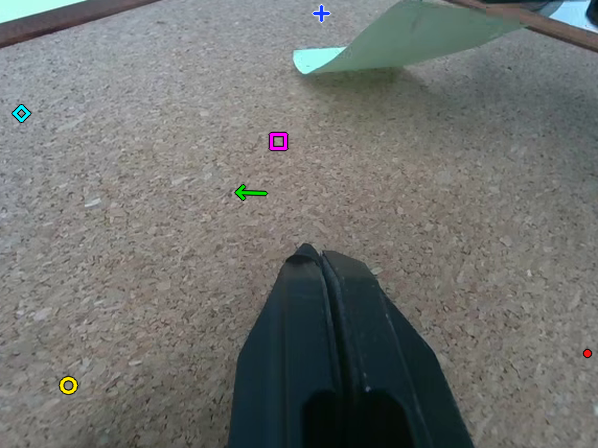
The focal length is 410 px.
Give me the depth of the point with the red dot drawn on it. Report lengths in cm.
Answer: 9.8
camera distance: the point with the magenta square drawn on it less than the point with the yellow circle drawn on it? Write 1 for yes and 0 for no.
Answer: 0
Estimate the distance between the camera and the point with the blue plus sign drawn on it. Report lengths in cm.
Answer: 21.6
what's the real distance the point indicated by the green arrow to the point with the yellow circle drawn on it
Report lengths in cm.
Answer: 6.6
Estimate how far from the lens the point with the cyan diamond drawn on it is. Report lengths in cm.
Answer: 14.0
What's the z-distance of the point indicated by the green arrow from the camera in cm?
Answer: 12.3
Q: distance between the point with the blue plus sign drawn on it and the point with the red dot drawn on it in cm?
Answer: 19.3
